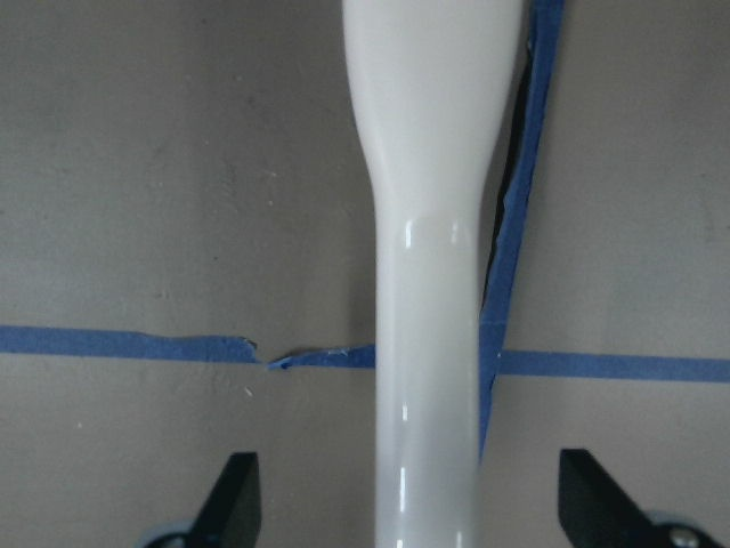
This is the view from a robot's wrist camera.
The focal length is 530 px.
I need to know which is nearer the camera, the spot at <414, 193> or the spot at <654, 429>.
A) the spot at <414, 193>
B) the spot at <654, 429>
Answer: A)
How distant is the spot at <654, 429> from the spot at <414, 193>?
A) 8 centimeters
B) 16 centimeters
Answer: B)
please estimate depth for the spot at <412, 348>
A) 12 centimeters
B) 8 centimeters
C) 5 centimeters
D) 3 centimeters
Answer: A)
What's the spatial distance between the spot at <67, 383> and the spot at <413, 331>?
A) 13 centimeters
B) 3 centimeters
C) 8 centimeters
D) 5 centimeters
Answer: A)
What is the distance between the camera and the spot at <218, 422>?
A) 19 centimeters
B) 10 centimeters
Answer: A)
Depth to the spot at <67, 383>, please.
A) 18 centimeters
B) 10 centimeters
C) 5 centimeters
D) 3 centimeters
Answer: A)
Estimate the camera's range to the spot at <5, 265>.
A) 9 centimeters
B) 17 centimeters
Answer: B)
